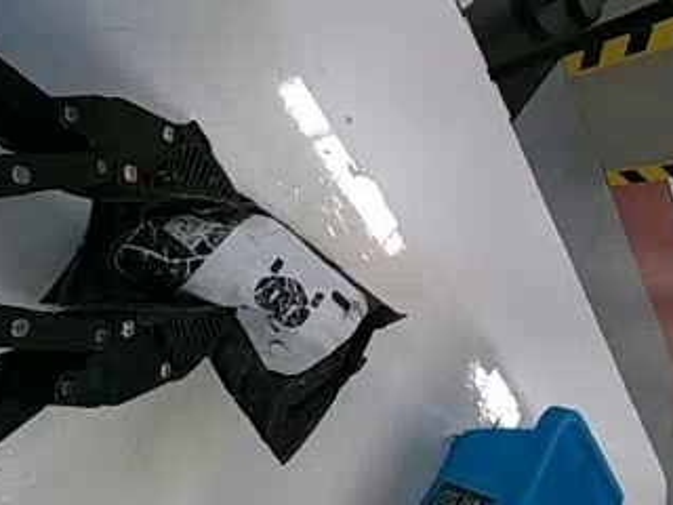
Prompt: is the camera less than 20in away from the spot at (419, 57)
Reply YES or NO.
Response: YES

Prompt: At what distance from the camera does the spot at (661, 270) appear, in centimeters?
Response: 233.0cm

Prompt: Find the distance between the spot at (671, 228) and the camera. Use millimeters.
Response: 2431mm

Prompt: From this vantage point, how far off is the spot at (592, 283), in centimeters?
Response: 191.1cm

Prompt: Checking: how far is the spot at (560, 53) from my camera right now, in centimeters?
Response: 128.2cm

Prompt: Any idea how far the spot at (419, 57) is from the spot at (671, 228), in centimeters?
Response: 283.4cm

